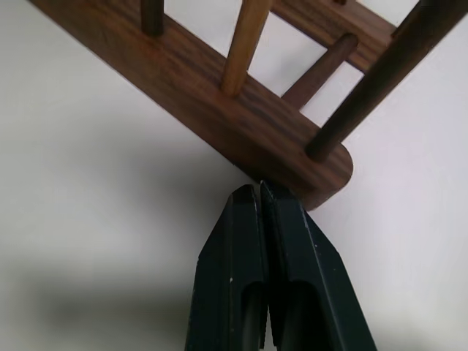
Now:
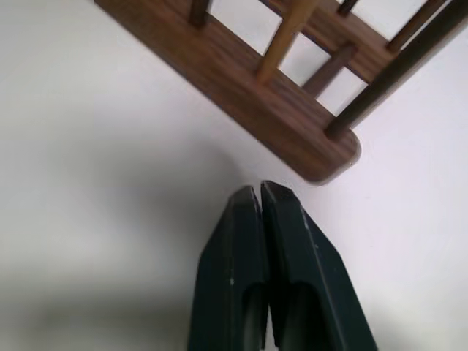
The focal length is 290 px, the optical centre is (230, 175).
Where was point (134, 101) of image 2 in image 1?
[102, 117]
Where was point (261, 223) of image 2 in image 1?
on the gripper
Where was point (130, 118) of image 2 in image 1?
[98, 137]
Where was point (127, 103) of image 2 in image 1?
[94, 120]
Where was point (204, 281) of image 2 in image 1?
on the gripper
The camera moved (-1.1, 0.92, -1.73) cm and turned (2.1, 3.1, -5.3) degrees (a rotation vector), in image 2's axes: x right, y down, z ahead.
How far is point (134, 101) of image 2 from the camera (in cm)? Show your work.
In image 1: (102, 117)
Lens distortion: small
Corrected for the turn = (102, 117) rotated by (-2.1, -3.1, 5.3) degrees = (89, 114)
Parallax in x = 89 − 134 = -45 px
Pixels from centre = 89 − 230 = -141 px
Depth = (focal length × move right − pixels from centre × move ahead) / parallax = (290 × (-1.1) − (-141) × (-1.73)) / (-45) = (-319 − 243.93) / (-45) = -562.93 / (-45) = 12.5 cm
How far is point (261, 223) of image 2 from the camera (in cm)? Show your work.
In image 1: it moves with the camera, so can't triangulate
Estimated depth ≈ 7.4 cm
